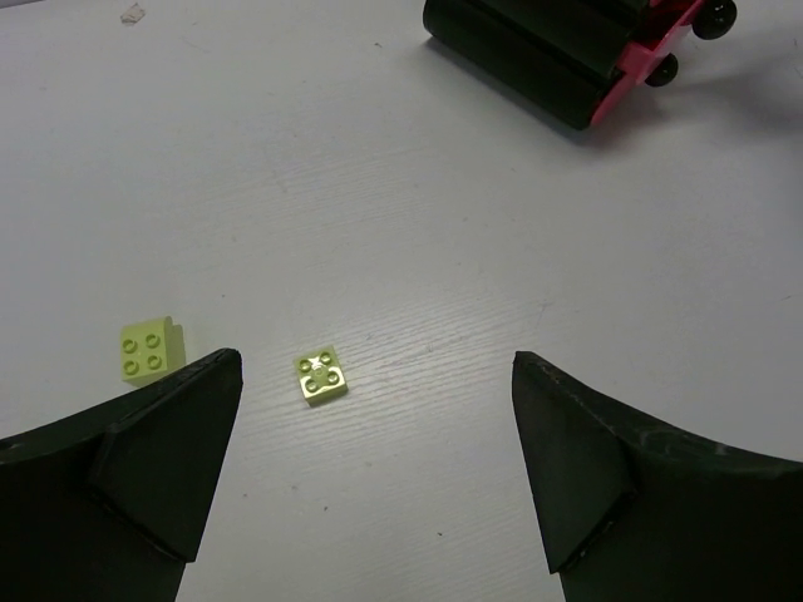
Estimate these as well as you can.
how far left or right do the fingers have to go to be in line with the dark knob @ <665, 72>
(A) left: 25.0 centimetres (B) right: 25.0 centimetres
B
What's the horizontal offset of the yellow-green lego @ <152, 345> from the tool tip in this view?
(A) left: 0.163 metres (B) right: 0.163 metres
A
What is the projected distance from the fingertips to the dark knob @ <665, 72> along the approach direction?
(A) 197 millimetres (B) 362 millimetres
B
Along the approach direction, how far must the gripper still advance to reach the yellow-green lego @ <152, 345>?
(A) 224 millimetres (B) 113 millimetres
B
